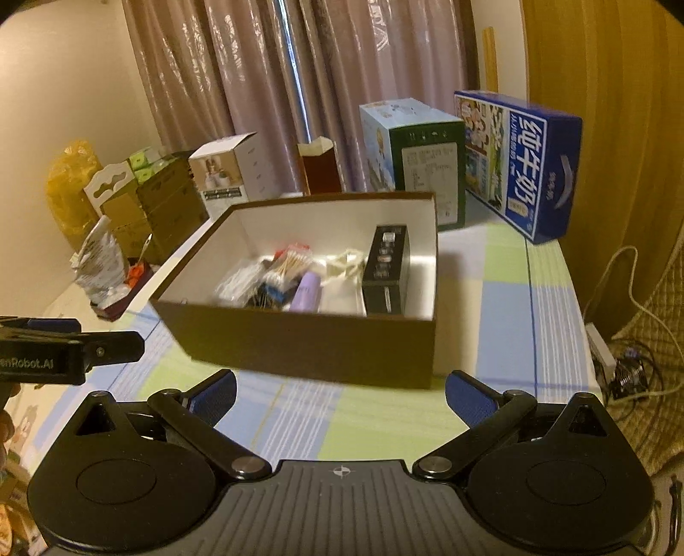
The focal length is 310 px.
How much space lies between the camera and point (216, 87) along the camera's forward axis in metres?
1.305

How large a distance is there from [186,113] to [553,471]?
6.859 ft

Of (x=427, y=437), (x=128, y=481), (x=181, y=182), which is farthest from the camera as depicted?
(x=181, y=182)

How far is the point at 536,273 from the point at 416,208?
0.707ft

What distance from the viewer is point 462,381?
11.0cm

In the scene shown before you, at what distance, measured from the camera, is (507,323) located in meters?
0.376

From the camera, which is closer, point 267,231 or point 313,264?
point 313,264

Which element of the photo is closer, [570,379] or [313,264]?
[570,379]

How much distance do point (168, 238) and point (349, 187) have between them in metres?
0.933

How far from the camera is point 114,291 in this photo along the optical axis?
3.341ft

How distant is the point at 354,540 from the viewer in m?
0.039

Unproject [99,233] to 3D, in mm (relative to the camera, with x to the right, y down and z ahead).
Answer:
(-958, -247, 978)

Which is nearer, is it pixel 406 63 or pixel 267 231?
pixel 267 231

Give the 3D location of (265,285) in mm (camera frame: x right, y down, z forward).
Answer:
(-113, -16, 466)

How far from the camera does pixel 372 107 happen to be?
574 millimetres

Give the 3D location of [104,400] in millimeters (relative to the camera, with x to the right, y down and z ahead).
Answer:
(-66, 29, 67)

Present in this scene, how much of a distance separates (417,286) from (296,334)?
218 mm

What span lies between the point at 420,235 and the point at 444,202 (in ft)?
0.300

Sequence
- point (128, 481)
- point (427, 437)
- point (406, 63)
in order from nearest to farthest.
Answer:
point (128, 481) < point (427, 437) < point (406, 63)

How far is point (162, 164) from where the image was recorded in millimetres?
1245

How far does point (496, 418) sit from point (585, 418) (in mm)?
29

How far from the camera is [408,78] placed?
1.125 meters

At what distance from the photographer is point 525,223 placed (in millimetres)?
480
